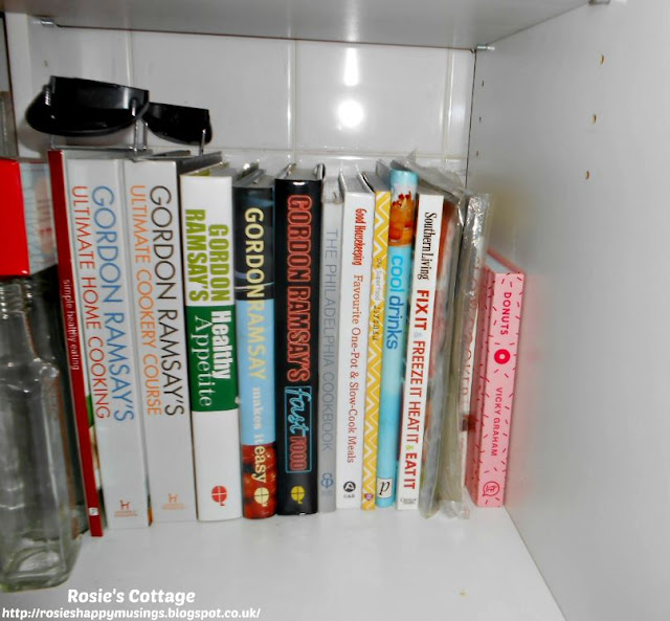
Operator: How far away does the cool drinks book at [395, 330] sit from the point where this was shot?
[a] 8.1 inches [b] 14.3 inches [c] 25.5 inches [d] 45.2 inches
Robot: [c]
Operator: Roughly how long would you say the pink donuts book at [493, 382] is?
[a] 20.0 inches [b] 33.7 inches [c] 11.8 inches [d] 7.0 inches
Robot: [d]
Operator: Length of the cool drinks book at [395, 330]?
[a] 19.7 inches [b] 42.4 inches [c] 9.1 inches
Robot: [c]
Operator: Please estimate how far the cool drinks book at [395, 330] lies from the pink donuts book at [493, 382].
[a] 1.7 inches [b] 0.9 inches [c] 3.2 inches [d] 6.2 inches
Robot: [c]
